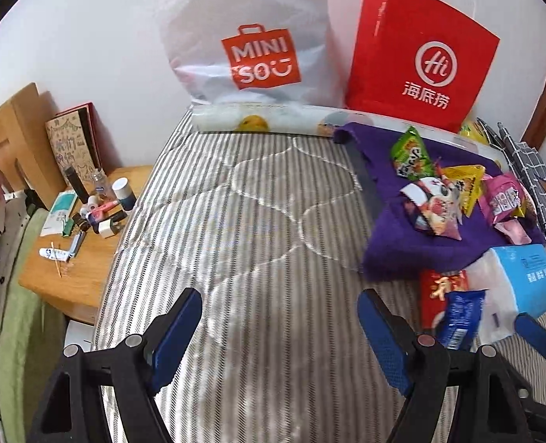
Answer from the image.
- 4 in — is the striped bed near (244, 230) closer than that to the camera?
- no
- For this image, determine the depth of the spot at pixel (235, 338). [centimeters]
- Looks like 15.7 cm.
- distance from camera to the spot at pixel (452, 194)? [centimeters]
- Roughly 21.0 cm from the viewpoint.
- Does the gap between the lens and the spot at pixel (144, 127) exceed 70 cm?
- no
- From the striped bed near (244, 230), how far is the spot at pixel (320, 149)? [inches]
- My estimate is 6.5 in.
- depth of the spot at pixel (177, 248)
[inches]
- 8.0 in.
